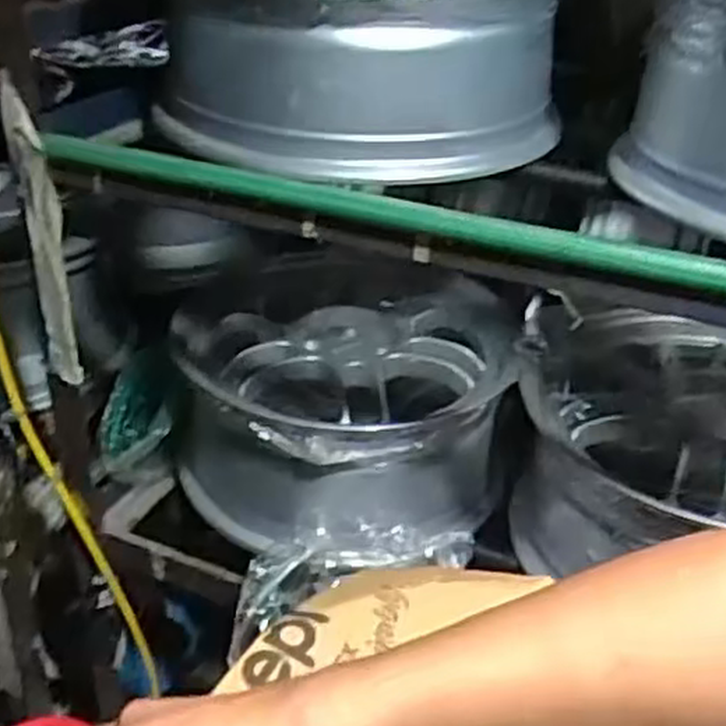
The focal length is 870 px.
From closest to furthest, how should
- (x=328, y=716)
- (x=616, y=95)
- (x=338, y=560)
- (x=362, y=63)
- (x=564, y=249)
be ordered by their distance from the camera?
(x=328, y=716), (x=564, y=249), (x=362, y=63), (x=338, y=560), (x=616, y=95)

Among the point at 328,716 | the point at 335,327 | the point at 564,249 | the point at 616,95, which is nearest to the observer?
the point at 328,716

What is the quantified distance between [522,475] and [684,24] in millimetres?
740

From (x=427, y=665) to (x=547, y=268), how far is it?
0.39m

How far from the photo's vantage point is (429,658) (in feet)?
1.30

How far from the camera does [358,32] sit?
0.77 metres

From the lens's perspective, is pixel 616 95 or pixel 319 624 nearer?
pixel 319 624

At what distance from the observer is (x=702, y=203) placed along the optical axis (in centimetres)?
75.1

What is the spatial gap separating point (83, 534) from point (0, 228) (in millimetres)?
563

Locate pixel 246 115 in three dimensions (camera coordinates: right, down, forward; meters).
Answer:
(-0.113, -0.240, 0.828)

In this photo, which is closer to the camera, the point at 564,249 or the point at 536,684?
the point at 536,684

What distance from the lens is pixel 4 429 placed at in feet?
3.72

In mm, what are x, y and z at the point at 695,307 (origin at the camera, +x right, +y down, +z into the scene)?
(252, -42, 668)

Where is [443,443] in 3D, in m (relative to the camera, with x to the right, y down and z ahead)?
(0.096, 0.095, 1.058)

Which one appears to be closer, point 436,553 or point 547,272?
point 547,272

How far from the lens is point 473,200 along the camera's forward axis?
1187 mm

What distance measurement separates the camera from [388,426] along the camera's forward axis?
1018 mm

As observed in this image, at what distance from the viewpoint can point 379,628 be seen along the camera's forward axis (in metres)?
0.53

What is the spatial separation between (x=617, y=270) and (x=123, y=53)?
207.0 cm

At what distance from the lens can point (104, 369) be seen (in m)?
1.41

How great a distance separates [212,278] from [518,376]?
777 mm

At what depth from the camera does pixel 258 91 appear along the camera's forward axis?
80.3 centimetres

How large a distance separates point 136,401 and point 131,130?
385 mm
